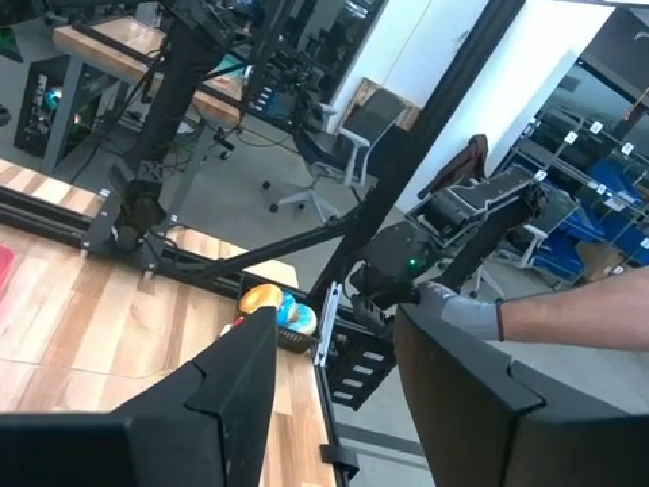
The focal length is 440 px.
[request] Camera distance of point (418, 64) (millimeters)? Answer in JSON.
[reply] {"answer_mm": 4045}
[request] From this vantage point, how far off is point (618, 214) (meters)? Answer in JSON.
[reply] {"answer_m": 5.097}
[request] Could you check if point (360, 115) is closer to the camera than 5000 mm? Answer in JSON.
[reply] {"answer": true}
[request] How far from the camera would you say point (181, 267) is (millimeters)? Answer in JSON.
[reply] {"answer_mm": 763}
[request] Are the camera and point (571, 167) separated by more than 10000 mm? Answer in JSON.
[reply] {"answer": false}
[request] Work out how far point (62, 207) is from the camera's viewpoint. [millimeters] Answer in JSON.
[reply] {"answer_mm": 738}
